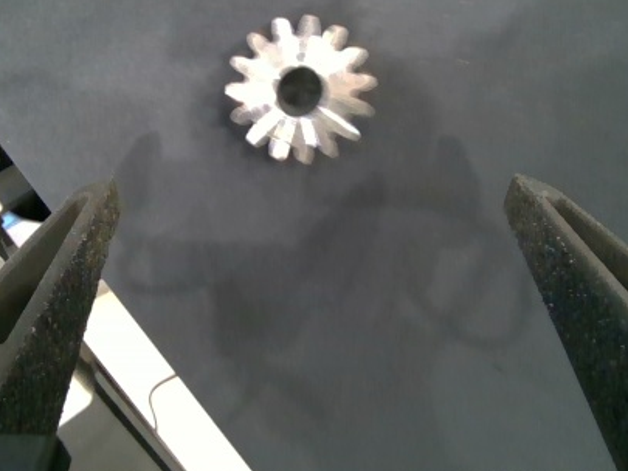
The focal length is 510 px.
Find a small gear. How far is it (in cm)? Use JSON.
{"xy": [300, 87], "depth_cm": 14.9}
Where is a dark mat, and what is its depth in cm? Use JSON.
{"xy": [492, 120], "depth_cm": 16.9}
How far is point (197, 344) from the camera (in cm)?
21.3
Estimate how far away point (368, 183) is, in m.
0.181
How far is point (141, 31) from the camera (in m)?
0.166
